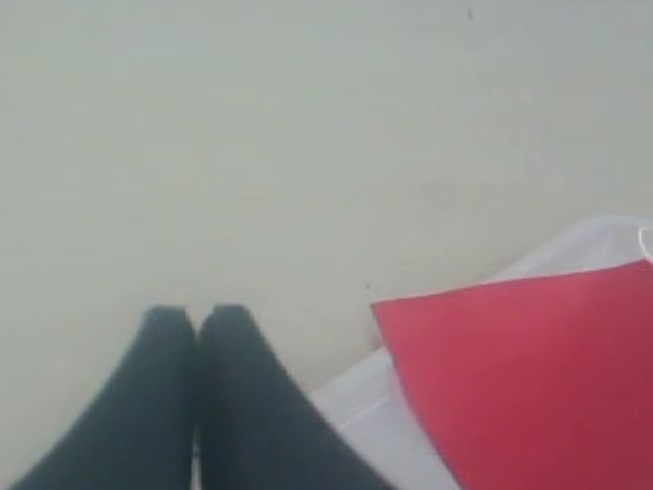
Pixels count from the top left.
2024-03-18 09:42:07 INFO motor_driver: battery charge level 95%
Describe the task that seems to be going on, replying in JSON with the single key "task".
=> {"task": "possibly picking up or placing a flat red piece that lies over a clear plastic item"}
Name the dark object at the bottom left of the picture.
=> gripper fingers
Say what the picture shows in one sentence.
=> Dark gripper fingers are seen above a pale surface, with a flat red piece lying over a clear or whitish plastic item at the lower right.
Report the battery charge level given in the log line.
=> 95%
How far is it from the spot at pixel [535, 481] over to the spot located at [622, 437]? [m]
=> 0.039
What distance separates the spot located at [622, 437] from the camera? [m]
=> 0.361
